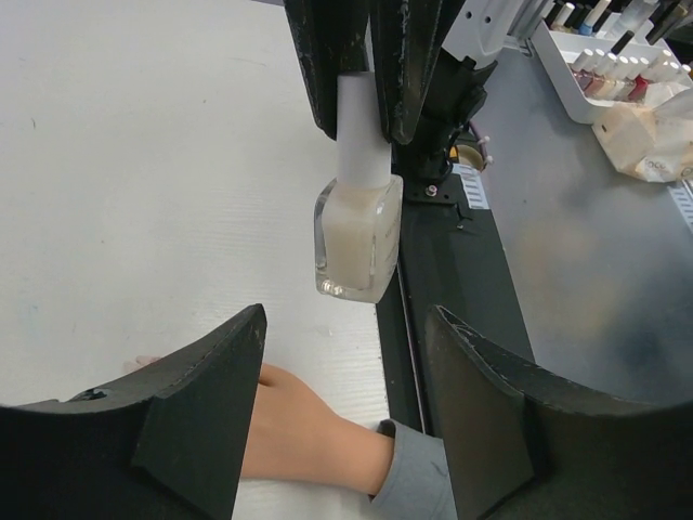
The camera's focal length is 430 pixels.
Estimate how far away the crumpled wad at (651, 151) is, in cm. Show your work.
True span ~ 11.7 cm
Opposite edges: (642, 106), (658, 182)
Apparent span = sqrt((658 - 642)**2 + (182 - 106)**2) = 78 px
Depth = focal length * true span / apparent span = 430 * 11.7 / 78 = 64.5 cm
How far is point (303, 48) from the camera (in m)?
0.107
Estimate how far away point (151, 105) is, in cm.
47.9
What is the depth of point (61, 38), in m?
0.492
